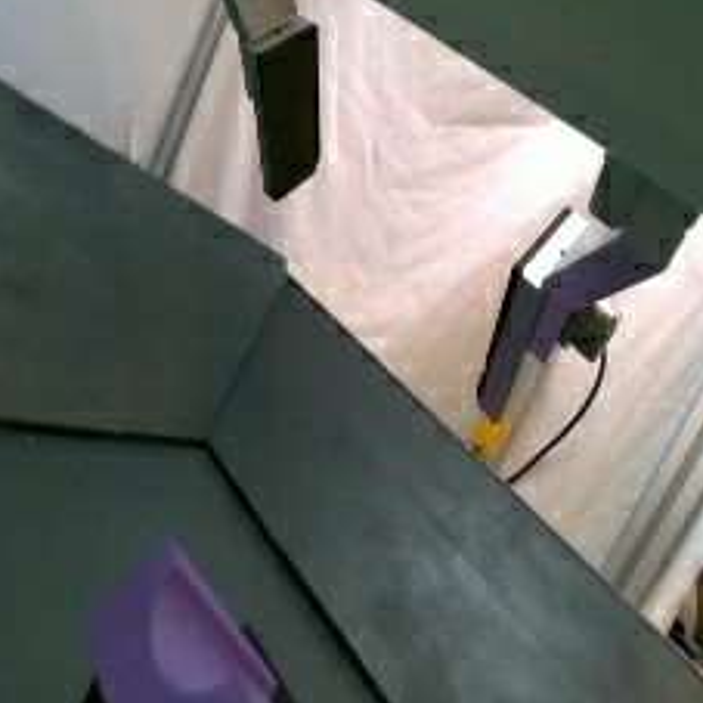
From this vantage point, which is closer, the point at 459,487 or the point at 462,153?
the point at 459,487

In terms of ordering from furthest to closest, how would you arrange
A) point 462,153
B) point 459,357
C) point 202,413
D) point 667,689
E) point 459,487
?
point 462,153
point 459,357
point 202,413
point 459,487
point 667,689

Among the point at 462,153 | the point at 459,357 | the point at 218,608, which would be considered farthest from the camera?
the point at 462,153

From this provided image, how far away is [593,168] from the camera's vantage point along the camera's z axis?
60.6cm

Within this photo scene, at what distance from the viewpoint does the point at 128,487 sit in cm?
39.9

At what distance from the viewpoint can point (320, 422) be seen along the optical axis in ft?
1.733

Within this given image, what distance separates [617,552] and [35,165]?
1.974 ft

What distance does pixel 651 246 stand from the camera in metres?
0.087

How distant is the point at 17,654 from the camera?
24.7cm

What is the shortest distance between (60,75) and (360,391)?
2.410 ft

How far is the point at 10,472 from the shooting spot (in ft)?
1.099

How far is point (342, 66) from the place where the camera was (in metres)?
0.786

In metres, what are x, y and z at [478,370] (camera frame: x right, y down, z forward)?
(0.161, 0.018, 0.615)

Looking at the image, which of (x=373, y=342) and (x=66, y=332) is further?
(x=373, y=342)

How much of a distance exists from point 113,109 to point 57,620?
2.863 feet

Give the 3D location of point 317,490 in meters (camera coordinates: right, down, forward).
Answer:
(-0.034, 0.105, 0.483)

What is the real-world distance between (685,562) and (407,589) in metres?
0.273

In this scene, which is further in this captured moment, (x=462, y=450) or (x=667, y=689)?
(x=462, y=450)

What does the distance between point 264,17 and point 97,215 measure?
372 millimetres

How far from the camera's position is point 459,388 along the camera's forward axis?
61.7 cm

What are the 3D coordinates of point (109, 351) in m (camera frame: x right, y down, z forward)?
(-0.217, 0.000, 0.435)

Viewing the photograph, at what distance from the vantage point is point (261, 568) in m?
0.427

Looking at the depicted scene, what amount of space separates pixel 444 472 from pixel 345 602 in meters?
0.144
